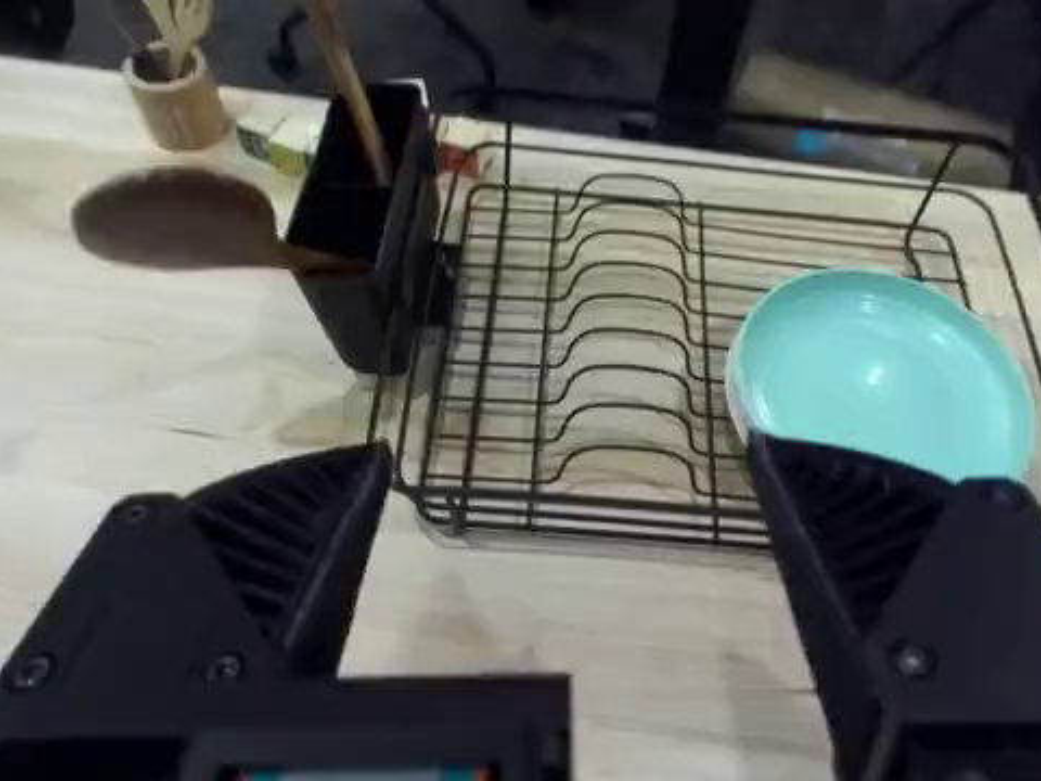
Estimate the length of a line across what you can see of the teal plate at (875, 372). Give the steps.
Actual size ≈ 17.7 cm
Opposite edges: (738, 334), (1033, 404)
Apparent size = √((1033 - 738)² + (404 - 334)²) = 303 px
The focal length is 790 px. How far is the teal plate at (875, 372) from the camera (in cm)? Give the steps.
Depth = focal length × actual size / apparent size = 790 × 17.7 / 303 = 46.1 cm
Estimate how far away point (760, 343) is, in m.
0.489
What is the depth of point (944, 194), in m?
0.651
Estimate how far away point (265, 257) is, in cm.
36.4
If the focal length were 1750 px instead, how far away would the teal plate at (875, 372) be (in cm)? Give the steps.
Depth = focal length × actual size / apparent size = 1750 × 17.7 / 303 = 102.2 cm
